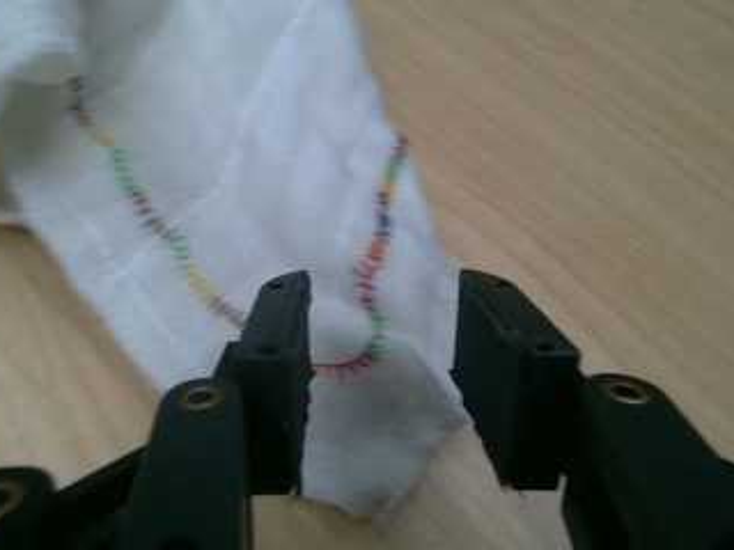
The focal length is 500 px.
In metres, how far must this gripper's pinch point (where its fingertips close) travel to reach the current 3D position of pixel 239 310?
0.036

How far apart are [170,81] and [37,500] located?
5.58 inches

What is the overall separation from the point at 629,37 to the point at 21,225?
264 millimetres

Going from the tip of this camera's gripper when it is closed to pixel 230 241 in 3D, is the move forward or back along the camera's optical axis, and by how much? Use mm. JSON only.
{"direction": "forward", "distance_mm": 20}

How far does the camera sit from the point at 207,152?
153 mm

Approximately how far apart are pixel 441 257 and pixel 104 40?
4.96 inches

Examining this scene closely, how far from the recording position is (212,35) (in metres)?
0.166

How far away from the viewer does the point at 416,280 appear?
13.8cm

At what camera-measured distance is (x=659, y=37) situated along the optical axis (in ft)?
0.797

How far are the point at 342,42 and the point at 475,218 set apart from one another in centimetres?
8.0

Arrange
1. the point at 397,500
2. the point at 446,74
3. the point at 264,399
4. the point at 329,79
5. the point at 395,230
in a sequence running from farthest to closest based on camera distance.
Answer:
the point at 446,74 > the point at 329,79 > the point at 395,230 > the point at 397,500 > the point at 264,399

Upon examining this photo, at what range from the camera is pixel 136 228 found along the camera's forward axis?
0.131 meters

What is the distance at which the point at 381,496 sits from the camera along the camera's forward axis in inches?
4.67

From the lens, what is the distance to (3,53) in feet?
0.372

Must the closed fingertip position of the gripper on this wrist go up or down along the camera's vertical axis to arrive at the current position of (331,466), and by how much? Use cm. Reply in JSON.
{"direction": "down", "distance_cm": 3.9}

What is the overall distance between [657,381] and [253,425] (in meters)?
0.127

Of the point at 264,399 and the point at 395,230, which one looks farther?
the point at 395,230

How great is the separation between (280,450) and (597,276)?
0.424 feet

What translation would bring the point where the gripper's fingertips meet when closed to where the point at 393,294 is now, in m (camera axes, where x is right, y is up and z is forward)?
(0.003, 0.001, 0.019)

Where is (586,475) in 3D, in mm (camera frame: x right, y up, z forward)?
(28, -26, 66)

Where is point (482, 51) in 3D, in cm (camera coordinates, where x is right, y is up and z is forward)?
(5.0, 9.7, 21.7)

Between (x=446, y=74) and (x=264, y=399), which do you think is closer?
(x=264, y=399)

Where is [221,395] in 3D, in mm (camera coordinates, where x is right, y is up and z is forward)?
(-19, -16, 65)

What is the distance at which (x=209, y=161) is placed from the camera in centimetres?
15.2

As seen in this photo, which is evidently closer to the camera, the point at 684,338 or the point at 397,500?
the point at 397,500

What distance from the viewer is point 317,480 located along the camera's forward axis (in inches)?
4.64

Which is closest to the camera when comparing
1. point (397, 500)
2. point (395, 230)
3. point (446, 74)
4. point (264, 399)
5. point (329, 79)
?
point (264, 399)
